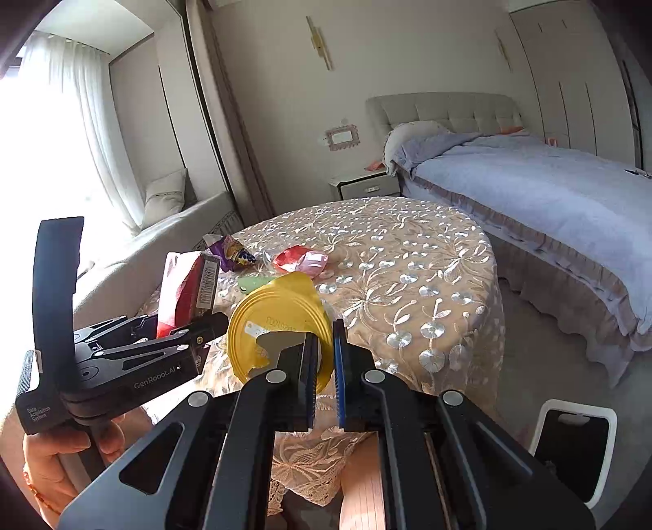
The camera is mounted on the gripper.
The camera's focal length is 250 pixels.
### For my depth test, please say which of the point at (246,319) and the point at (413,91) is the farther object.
point at (413,91)

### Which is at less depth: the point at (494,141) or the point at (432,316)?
point at (432,316)

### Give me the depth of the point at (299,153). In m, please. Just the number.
1.93

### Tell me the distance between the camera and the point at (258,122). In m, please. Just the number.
1.75

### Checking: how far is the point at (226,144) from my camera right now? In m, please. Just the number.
1.41

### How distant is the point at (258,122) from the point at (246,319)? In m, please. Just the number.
2.10

